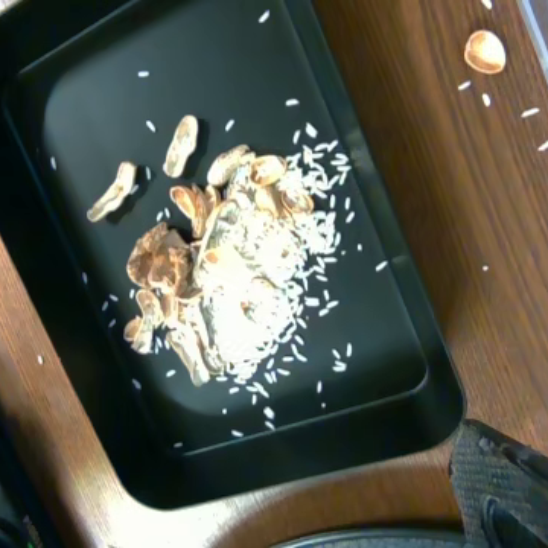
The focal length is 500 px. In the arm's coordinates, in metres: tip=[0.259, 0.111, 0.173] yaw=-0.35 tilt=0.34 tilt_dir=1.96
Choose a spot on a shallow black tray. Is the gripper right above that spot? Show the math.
Shallow black tray: pixel (43, 93)
Where the gripper would land: (291, 273)
Gap right in the image ~ -0.143 m
Gap up in the image ~ 0.096 m
Image right, in the arm's axes = (cos(yaw), sin(yaw)) = (cos(-0.35), sin(-0.35)) = (0.939, -0.343)
Image up, in the arm's axes = (-sin(yaw), cos(yaw)) = (0.343, 0.939)
Move = gap right * image right + gap up * image up = -0.143 * (0.939, -0.343) + 0.096 * (0.343, 0.939) = (-0.101, 0.139) m
Goal = tip + move = (0.259, 0.111) + (-0.101, 0.139) = (0.158, 0.250) m
Distance to move = sqrt((-0.101)**2 + 0.139**2) = 0.172 m
Lined up (within 0.02 m)? 0.172 >= 0.02, so no
